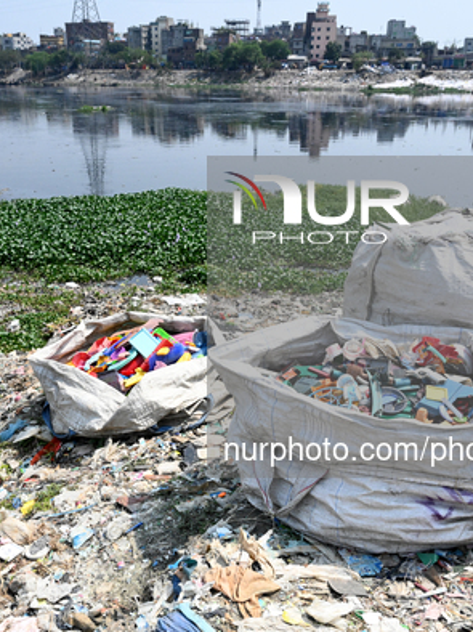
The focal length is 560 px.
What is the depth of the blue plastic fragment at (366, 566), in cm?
228.5
